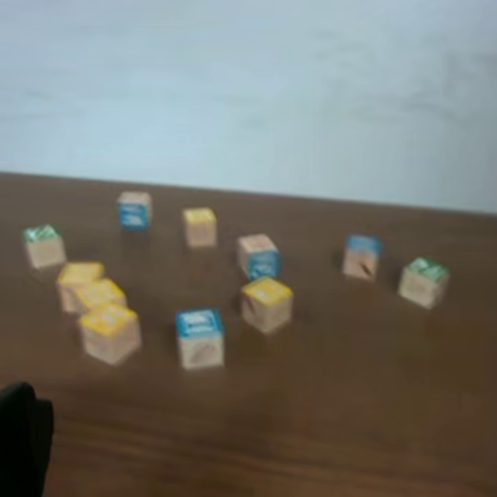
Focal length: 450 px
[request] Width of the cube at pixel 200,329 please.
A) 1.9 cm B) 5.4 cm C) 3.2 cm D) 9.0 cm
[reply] C) 3.2 cm
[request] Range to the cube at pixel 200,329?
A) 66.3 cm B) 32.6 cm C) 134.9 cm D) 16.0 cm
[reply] B) 32.6 cm
